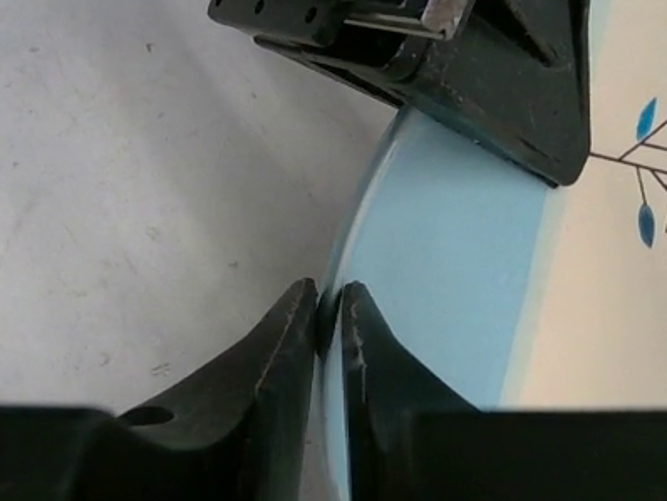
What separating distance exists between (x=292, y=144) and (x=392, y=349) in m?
0.170

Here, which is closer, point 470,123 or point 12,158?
point 470,123

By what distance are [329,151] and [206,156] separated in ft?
0.157

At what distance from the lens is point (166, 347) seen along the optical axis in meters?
0.236

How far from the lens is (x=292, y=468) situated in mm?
117

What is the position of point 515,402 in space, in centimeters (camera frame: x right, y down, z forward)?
(5.1, 4.3, 18.5)

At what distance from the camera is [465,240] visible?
6.94 inches

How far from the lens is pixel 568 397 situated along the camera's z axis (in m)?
0.192

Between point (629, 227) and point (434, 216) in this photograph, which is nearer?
point (434, 216)

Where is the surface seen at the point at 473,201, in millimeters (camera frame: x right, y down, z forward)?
(38, -13, 176)

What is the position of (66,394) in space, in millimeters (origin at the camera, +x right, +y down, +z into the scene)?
(-91, 49, 228)

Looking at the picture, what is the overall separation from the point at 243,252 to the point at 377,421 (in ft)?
0.590

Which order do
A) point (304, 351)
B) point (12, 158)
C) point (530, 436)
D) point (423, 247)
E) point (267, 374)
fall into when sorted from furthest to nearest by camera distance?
1. point (12, 158)
2. point (423, 247)
3. point (304, 351)
4. point (267, 374)
5. point (530, 436)

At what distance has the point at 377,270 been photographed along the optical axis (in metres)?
0.167

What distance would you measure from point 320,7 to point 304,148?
0.154 meters

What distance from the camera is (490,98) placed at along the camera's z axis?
13.8 cm

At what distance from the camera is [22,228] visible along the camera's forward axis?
23.9cm

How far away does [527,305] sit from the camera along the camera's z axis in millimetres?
185

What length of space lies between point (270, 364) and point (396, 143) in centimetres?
8.6

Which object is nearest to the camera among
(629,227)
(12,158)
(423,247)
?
(423,247)

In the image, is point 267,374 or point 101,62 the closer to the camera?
point 267,374

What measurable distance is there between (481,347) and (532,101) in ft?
0.227

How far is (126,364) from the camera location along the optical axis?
233 mm
